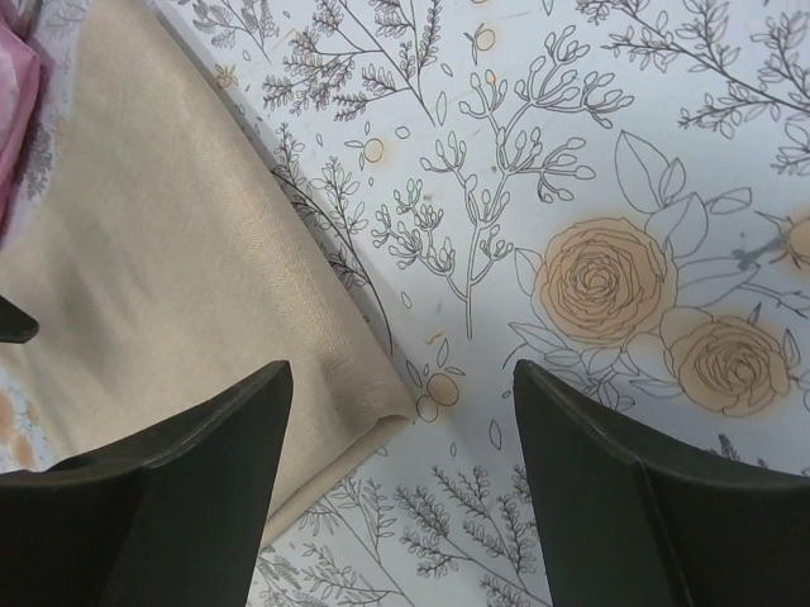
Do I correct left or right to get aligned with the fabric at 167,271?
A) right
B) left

B)

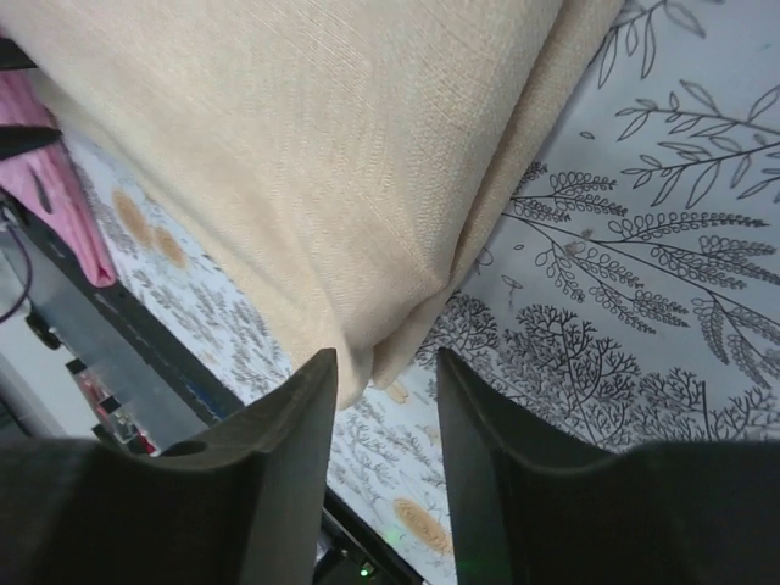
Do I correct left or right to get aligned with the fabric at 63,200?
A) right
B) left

B)

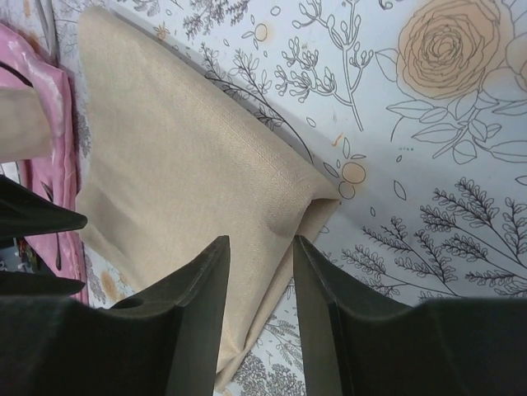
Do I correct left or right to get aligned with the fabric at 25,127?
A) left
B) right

A)

